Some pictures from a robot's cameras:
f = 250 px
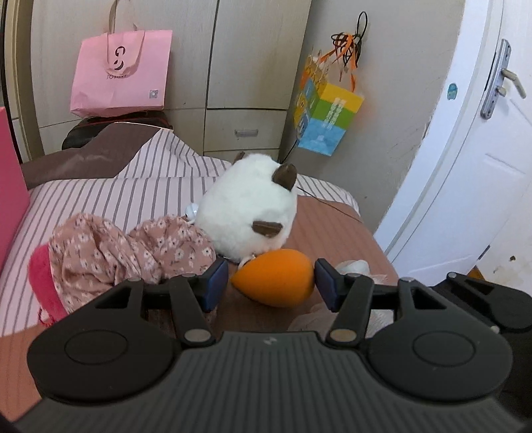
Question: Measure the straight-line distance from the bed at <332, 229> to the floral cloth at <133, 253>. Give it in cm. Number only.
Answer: 18.6

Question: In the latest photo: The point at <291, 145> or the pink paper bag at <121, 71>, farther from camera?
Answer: point at <291, 145>

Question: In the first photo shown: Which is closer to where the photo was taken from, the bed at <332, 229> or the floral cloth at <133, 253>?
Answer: floral cloth

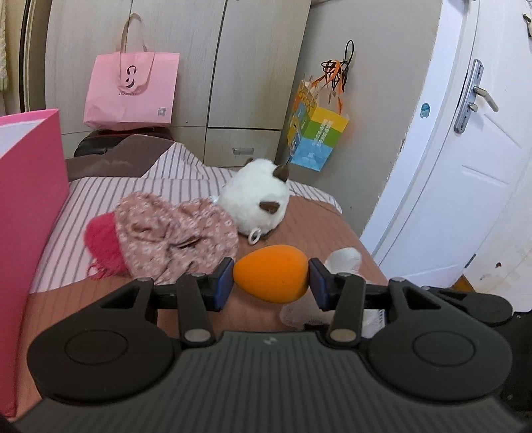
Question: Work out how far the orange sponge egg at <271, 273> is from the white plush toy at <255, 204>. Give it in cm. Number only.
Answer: 10.5

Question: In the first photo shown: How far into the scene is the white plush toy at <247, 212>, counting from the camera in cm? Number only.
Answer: 15.8

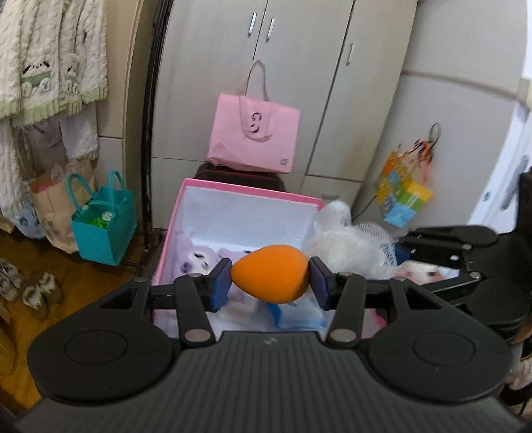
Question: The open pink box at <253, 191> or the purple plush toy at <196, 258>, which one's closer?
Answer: purple plush toy

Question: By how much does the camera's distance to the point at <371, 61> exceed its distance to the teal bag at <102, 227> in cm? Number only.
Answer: 18.7

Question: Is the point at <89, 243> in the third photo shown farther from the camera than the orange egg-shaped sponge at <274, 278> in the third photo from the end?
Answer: yes

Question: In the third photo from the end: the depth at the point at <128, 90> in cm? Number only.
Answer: 58.6

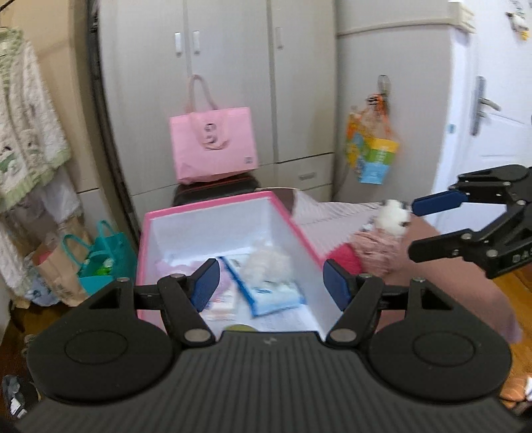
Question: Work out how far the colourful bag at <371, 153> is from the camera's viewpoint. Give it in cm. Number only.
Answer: 84.4

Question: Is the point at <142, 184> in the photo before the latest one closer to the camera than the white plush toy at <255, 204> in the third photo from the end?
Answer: no

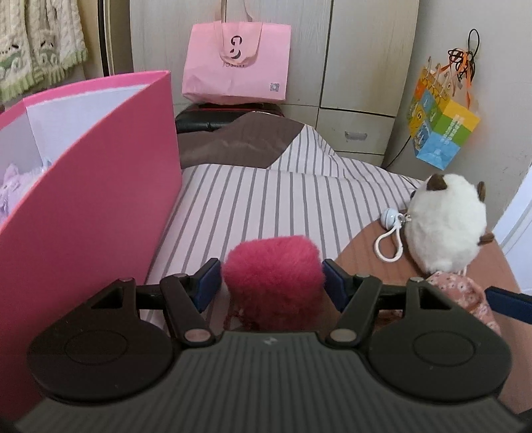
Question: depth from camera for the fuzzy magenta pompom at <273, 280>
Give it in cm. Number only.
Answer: 12.3

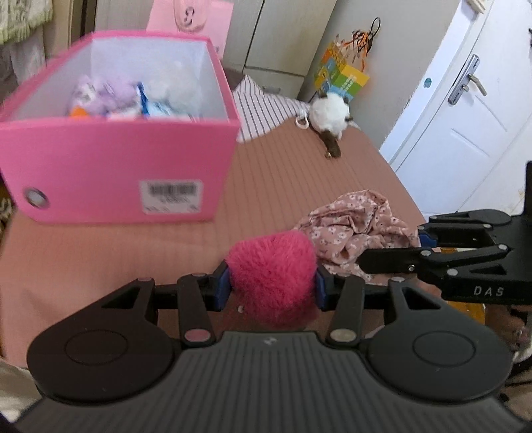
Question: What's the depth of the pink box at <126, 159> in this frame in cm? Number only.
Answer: 14.7

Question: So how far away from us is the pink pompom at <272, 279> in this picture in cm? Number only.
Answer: 12.4

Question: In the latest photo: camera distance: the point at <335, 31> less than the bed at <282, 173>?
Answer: no

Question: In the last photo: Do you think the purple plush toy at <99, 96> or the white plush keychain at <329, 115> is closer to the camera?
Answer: purple plush toy

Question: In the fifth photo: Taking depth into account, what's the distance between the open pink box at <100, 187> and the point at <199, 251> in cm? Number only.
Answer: 9.6

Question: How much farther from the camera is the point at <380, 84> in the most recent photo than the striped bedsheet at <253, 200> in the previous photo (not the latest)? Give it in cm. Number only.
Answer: 52.4

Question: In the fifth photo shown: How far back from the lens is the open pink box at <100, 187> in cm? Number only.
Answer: 9.5

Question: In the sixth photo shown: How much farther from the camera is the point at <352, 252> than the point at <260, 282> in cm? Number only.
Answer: 4.0

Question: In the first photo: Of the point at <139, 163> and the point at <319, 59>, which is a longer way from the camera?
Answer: point at <319, 59>

